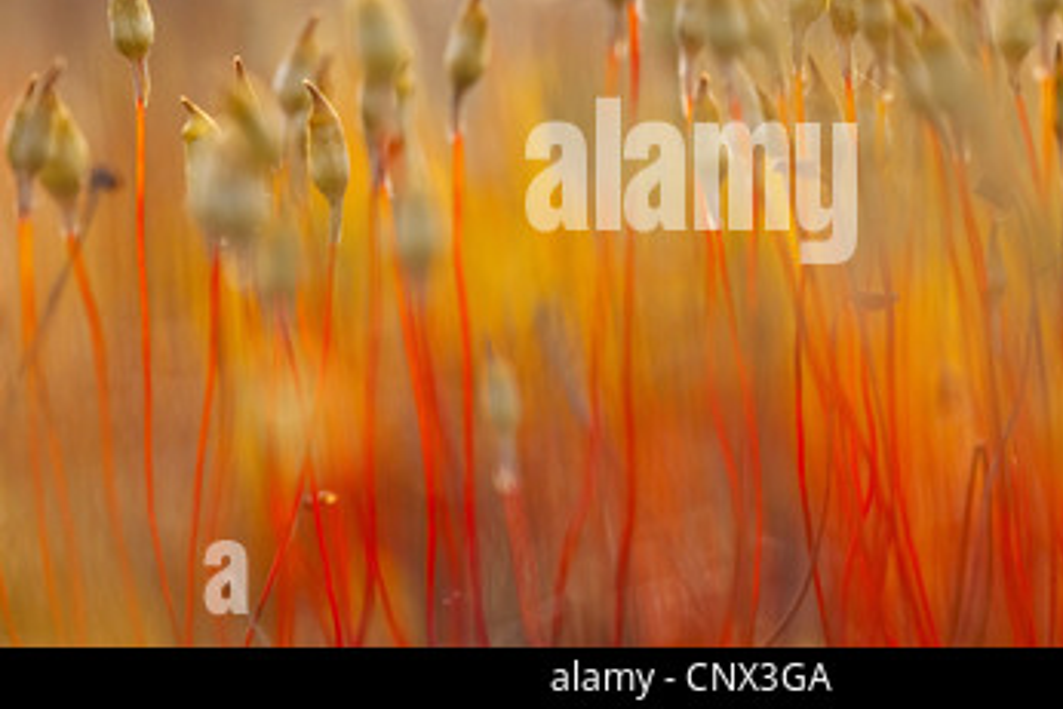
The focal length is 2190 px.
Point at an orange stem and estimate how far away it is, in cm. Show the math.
Pixel: (149, 339)
Edge pixels: (136, 81), (173, 627)
Size in pixels = sqrt((173 - 136)^2 + (627 - 81)^2) = 547 px
Actual size: about 2.5 cm
Distance from the camera = focal length * actual size / size in pixels = 2190 * 2.5 / 547 = 10.0 cm
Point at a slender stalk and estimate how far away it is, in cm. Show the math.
Pixel: (625, 363)
Edge pixels: (619, 646), (631, 1)
Size in pixels = sqrt((631 - 619)^2 + (646 - 1)^2) = 645 px
Actual size: about 3.0 cm
Distance from the camera = focal length * actual size / size in pixels = 2190 * 3.0 / 645 = 10.2 cm
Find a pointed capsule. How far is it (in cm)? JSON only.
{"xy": [327, 154], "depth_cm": 9.4}
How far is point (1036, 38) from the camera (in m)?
0.10
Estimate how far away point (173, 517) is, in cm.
11.0
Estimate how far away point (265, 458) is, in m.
0.11
